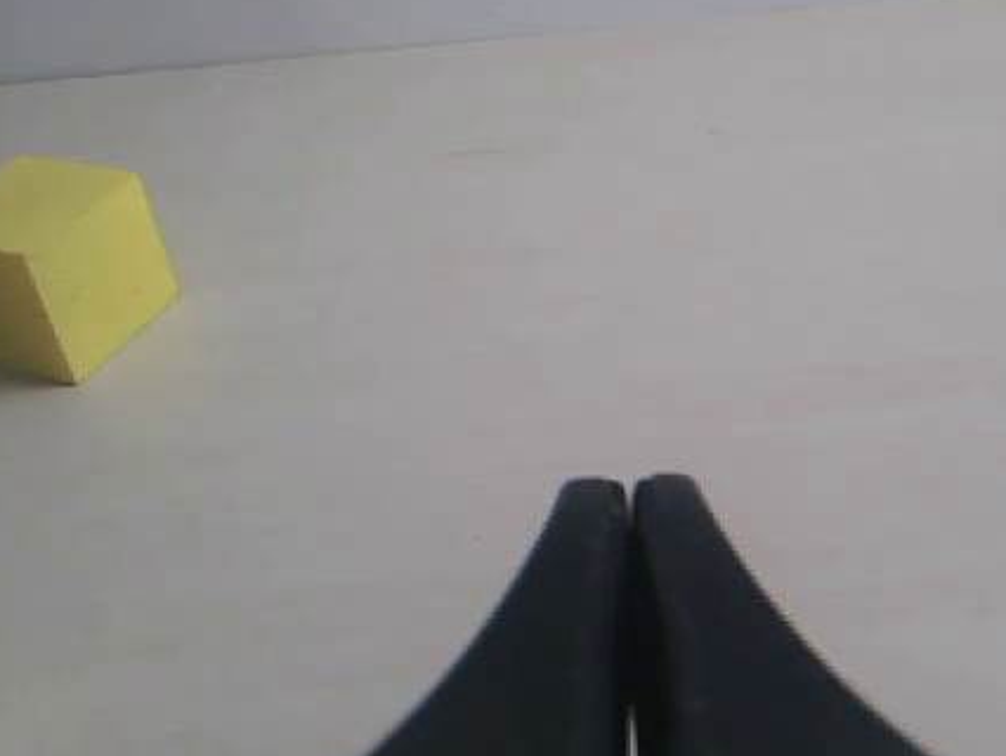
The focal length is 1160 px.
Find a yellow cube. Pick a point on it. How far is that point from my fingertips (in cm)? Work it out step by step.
Where the fingertips would meet: at (630, 566), depth: about 12.0 cm
Yellow cube: at (43, 263), depth: about 41.7 cm
Forward = object depth - fingertip depth = 41.7 - 12.0 = 29.7 cm
Right of the fingertips: about -20.4 cm
Down from the fingertips: about -2.5 cm
Total distance = sqrt(forward^2 + right^2 + down^2) = sqrt(29.7^2 + (-20.4)^2 + (-2.5)^2) = 36.1 cm
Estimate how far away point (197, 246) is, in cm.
52.2
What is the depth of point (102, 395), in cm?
43.8
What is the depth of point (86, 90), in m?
0.671
